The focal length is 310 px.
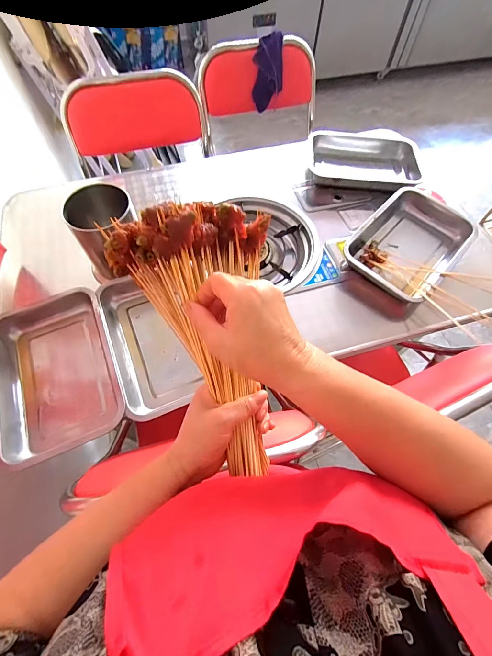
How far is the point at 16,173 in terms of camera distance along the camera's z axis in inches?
41.90

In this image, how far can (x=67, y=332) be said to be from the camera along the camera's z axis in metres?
0.668

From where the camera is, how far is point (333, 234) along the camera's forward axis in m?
0.827

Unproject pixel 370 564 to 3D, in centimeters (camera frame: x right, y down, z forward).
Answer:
(7.5, 14.3, 18.8)

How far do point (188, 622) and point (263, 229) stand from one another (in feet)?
1.048

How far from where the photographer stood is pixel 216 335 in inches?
10.36

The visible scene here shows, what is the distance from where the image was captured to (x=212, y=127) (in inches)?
77.23

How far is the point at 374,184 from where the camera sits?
0.878 m

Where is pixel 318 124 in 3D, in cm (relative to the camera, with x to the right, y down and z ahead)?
(50.0, -140.2, 214.7)

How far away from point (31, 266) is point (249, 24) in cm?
202.1

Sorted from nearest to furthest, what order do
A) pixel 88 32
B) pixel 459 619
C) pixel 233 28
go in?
pixel 459 619 → pixel 88 32 → pixel 233 28

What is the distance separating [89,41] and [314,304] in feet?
4.505

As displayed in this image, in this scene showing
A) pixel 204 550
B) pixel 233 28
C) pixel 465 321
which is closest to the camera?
pixel 204 550

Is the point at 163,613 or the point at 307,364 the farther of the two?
the point at 307,364

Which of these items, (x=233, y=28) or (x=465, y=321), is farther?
(x=233, y=28)

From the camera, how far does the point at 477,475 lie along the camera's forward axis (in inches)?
9.47

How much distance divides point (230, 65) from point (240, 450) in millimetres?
1649

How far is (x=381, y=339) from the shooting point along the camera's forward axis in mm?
728

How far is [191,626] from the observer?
0.533 ft

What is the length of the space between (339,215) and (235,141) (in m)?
1.516

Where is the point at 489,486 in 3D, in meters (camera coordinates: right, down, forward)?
(0.187, 0.122, 0.239)

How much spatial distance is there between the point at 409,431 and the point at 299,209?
71.2cm
